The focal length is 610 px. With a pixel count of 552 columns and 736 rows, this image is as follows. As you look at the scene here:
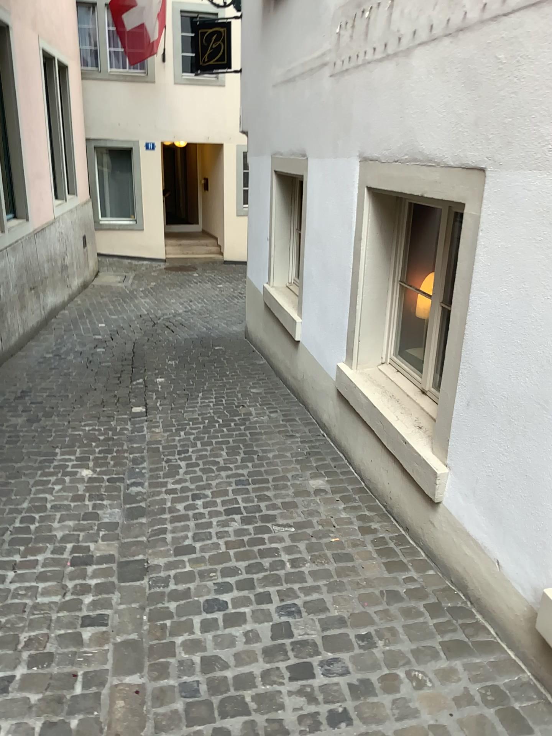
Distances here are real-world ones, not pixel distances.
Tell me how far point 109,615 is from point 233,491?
1.09m

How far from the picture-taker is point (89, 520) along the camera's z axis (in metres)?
2.95

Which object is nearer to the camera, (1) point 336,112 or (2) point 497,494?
(2) point 497,494

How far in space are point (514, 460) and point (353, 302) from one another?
162 centimetres

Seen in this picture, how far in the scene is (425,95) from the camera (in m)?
2.51

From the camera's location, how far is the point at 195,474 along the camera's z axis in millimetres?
3463

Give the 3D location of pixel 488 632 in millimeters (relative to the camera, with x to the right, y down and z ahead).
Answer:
(750, 956, 2139)

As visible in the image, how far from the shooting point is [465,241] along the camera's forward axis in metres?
2.28

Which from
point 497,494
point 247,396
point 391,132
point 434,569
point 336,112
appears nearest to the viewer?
point 497,494

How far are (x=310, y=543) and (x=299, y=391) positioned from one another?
2.04 meters

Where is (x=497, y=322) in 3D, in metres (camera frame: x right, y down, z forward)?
(0.76, -0.13, 2.09)

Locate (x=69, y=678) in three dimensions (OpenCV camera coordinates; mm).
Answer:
(-666, 1031, 1975)

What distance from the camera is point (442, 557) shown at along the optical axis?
249 centimetres

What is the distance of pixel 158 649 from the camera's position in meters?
2.10

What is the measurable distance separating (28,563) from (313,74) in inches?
131

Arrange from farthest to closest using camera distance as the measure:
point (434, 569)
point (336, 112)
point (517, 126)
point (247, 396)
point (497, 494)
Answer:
1. point (247, 396)
2. point (336, 112)
3. point (434, 569)
4. point (497, 494)
5. point (517, 126)

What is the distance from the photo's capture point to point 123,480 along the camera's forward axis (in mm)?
3387

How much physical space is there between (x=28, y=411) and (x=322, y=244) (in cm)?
240

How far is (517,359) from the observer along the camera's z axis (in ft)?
6.49

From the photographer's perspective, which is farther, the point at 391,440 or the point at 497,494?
the point at 391,440

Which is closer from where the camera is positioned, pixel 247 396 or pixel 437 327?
pixel 437 327

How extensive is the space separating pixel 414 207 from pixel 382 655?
231 cm

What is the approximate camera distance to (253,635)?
84.8 inches
